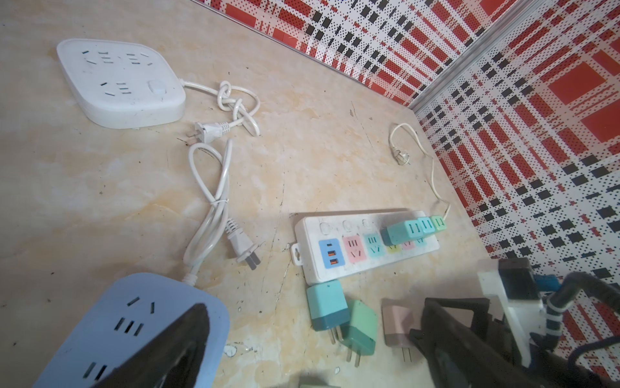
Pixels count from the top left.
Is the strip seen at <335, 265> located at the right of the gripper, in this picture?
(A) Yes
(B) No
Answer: A
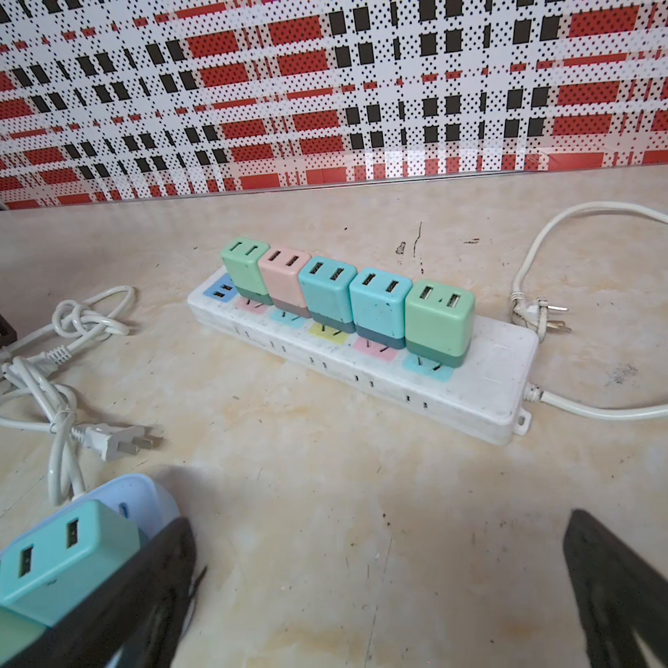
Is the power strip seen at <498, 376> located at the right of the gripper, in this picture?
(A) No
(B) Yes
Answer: B
